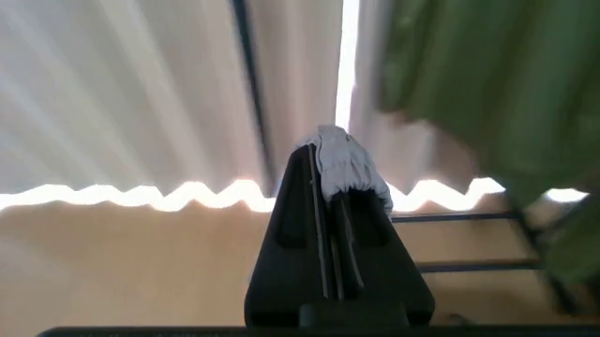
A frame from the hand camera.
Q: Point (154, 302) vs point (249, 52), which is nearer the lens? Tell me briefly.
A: Point (249, 52), it seems.
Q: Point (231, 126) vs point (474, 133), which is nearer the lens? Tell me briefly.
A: Point (474, 133), it seems.
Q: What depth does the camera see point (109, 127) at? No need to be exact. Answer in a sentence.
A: It's about 0.83 metres away.
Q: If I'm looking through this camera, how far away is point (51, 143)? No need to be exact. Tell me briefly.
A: About 0.90 metres from the camera.
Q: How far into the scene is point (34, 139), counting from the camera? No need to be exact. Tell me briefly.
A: 0.89 metres from the camera.
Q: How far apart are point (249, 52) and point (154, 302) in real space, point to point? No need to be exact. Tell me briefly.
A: 0.77 metres
